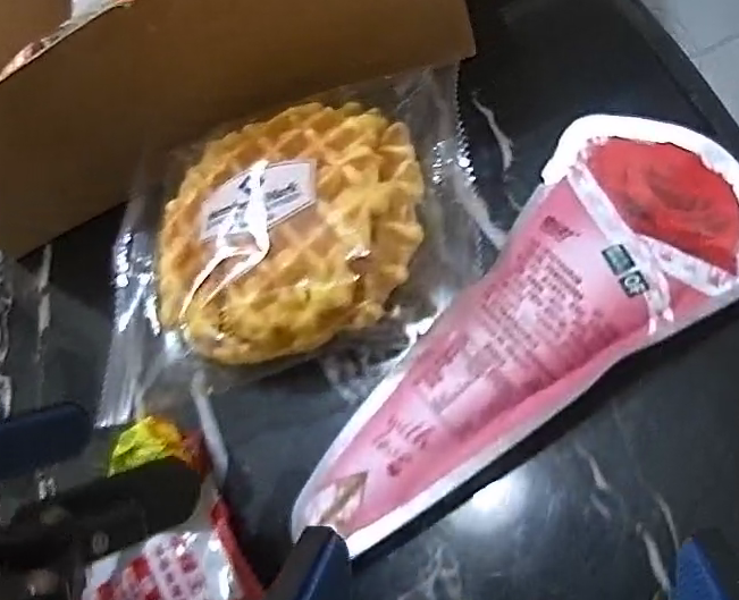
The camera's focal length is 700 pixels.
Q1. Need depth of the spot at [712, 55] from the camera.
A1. 47.9 centimeters.

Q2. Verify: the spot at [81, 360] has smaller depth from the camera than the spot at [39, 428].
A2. No.

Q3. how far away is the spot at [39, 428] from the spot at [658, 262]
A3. 18.7 centimeters.

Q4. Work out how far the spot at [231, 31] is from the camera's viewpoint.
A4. 21.0 centimeters.

